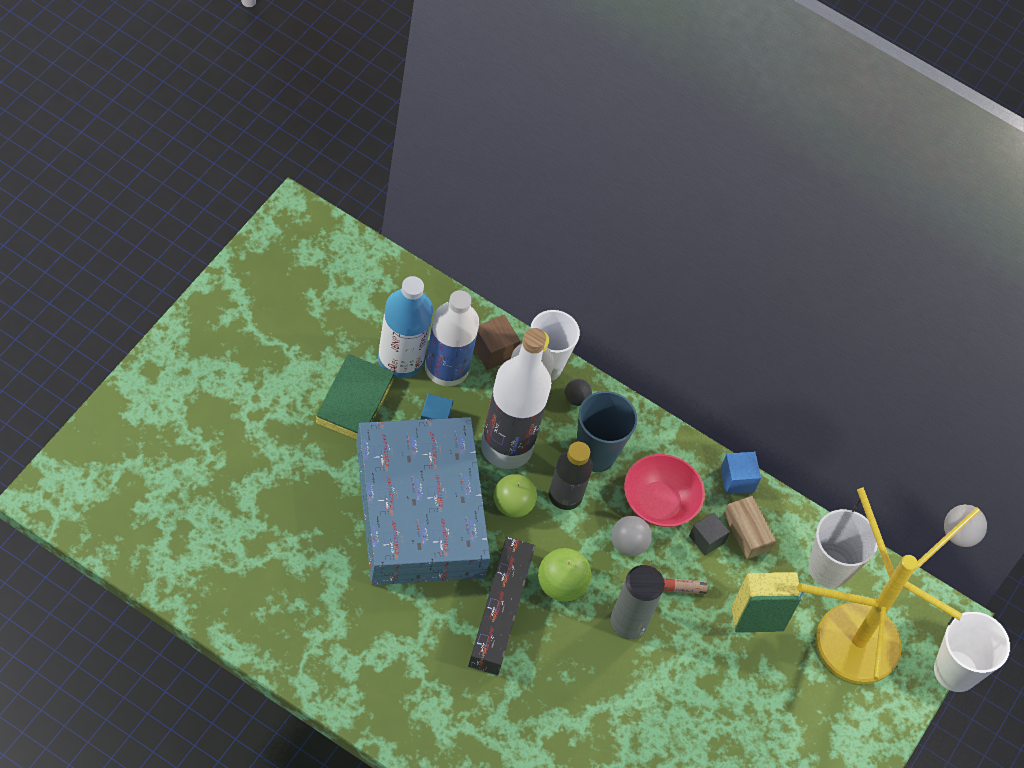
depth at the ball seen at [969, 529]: 10 ft
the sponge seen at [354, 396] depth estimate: 11 ft
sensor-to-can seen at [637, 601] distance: 10 ft
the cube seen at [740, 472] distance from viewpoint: 11 ft
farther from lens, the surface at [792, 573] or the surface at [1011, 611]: the surface at [1011, 611]
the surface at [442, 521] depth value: 10 ft
